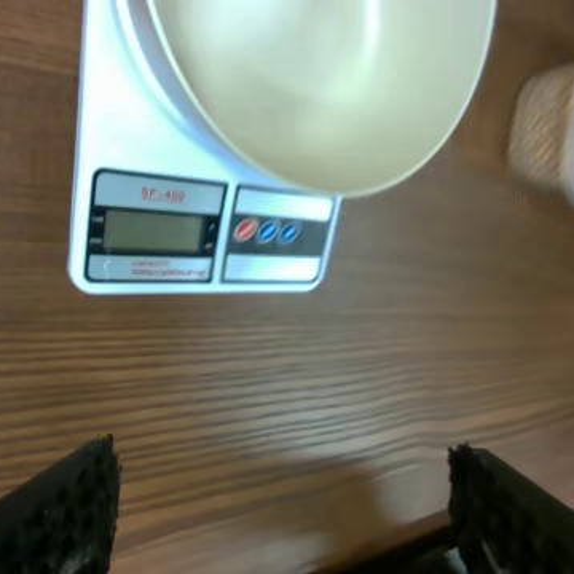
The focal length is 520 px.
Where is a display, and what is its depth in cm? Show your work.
Location: (137, 231)
Edge pixels: (104, 229), (201, 236)
Size in the image = √((201 - 104)² + (236 - 229)²) = 97 px
Real size ≈ 4.9 cm
Depth = focal length × real size / size in the image = 520 × 4.9 / 97 = 26.3 cm
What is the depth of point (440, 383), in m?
0.449
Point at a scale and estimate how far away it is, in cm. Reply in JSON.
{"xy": [190, 225], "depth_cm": 26.7}
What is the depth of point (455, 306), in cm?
43.4
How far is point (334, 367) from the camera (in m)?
0.374
